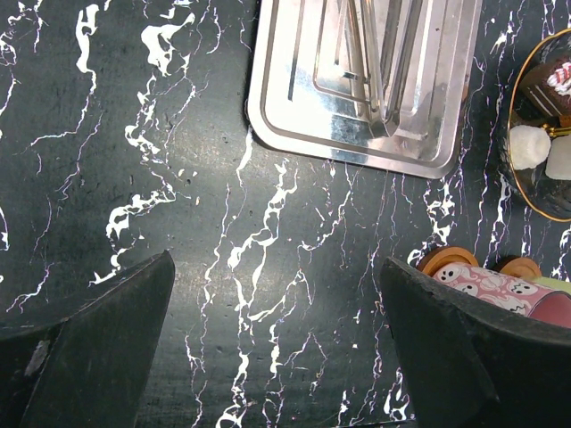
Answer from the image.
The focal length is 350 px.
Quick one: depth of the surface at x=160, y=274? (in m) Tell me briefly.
Roughly 0.132 metres from the viewpoint.
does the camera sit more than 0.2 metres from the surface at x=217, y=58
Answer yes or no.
Yes
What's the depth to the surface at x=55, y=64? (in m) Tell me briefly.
Roughly 0.261 metres.
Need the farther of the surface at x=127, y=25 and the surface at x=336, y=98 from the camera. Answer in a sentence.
The surface at x=336, y=98 sits farther back.
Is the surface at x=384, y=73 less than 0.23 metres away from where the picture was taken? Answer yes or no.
No
